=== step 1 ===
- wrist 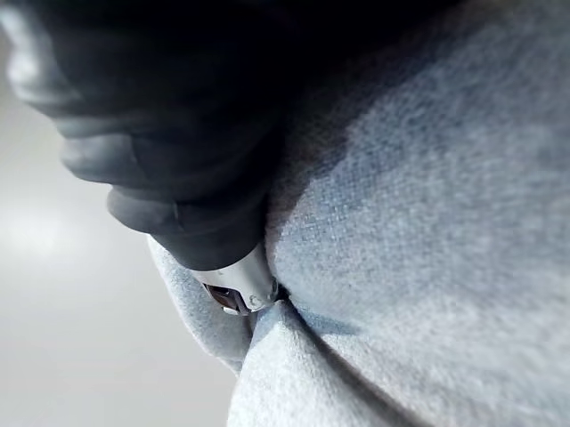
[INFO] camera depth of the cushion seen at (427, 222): 2.1 inches
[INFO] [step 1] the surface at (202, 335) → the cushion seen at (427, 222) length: 3.9 inches
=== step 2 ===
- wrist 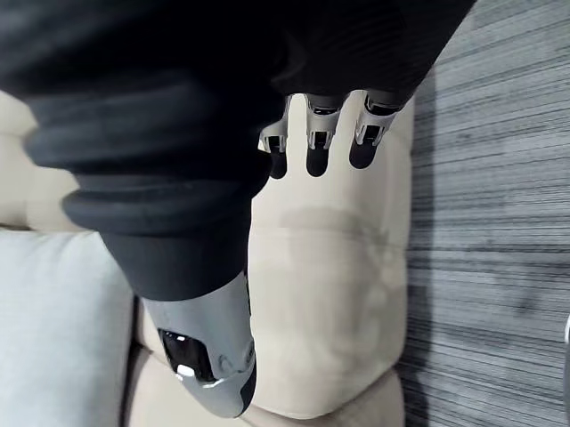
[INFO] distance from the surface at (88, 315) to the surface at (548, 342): 28.2 inches
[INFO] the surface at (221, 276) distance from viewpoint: 2.5 inches
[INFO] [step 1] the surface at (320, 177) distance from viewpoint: 2.5 inches
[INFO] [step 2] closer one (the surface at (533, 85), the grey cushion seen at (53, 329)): the grey cushion seen at (53, 329)
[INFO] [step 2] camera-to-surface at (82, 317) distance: 16.4 inches
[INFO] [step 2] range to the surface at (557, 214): 16.6 inches
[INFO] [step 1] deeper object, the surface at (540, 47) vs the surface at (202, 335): the surface at (202, 335)
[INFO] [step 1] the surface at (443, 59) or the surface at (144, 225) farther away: the surface at (144, 225)
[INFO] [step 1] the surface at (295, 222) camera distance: 2.7 inches
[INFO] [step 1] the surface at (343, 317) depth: 2.9 inches
